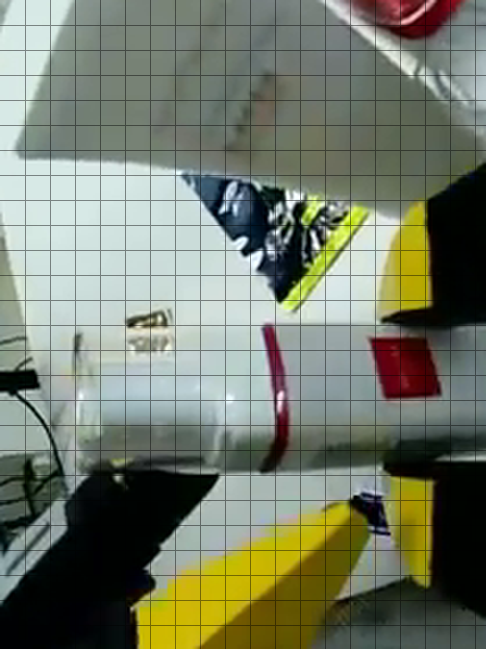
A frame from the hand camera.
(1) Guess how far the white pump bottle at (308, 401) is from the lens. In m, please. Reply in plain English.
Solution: The white pump bottle at (308, 401) is at a depth of 0.093 metres.
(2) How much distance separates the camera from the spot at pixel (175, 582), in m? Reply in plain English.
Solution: The spot at pixel (175, 582) sits 0.082 metres from the camera.
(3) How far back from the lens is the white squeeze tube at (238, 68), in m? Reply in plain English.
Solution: The white squeeze tube at (238, 68) sits 0.093 metres from the camera.
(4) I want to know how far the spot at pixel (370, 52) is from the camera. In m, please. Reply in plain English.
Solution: The camera sees the spot at pixel (370, 52) at a depth of 0.101 metres.
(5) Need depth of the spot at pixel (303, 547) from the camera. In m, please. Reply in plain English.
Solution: Measured from the camera, the spot at pixel (303, 547) is 0.080 metres away.
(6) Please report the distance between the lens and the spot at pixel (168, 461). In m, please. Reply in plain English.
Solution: The spot at pixel (168, 461) has a depth from the camera of 0.092 metres.
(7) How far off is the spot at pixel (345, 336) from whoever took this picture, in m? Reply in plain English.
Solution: The distance between the lens and the spot at pixel (345, 336) is 0.102 metres.
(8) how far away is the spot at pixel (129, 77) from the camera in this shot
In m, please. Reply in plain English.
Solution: In camera coordinates, the spot at pixel (129, 77) has a depth of 0.086 metres.
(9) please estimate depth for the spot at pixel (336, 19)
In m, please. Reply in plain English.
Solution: The distance from the camera to the spot at pixel (336, 19) comes out to 0.091 metres.
